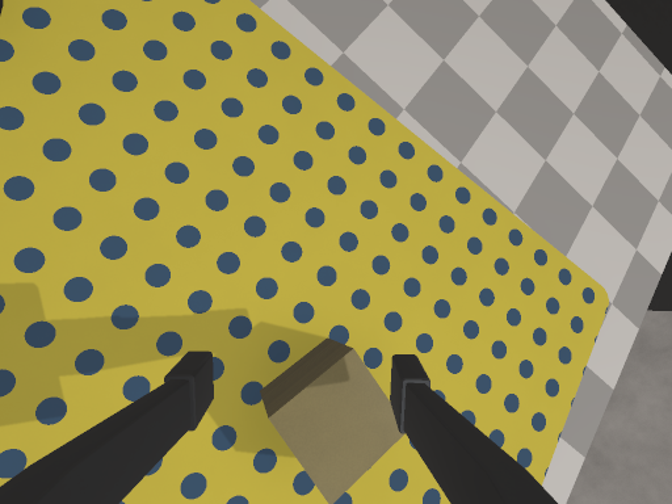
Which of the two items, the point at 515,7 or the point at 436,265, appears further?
the point at 515,7

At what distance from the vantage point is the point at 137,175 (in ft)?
0.62

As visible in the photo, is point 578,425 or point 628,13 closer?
point 578,425

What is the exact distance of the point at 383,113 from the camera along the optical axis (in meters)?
0.24

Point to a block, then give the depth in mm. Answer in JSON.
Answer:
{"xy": [331, 416], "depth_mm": 156}

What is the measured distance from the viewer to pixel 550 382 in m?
0.25

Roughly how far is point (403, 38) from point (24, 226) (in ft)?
0.84

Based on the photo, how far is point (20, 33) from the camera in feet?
0.60

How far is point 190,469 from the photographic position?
17.9 centimetres

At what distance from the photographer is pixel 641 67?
0.32 m

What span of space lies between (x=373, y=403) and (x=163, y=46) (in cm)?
22.3

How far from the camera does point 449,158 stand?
0.822 feet

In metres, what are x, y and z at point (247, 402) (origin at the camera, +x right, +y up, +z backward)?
(-0.048, -0.081, -0.190)

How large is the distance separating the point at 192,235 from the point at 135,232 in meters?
0.03

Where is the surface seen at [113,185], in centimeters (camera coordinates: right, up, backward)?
(-11.7, 3.5, -18.5)

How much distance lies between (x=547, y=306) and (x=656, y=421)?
1.485 feet

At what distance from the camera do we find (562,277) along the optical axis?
263mm

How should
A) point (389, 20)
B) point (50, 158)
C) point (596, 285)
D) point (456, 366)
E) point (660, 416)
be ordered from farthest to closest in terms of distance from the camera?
point (660, 416) → point (596, 285) → point (389, 20) → point (456, 366) → point (50, 158)
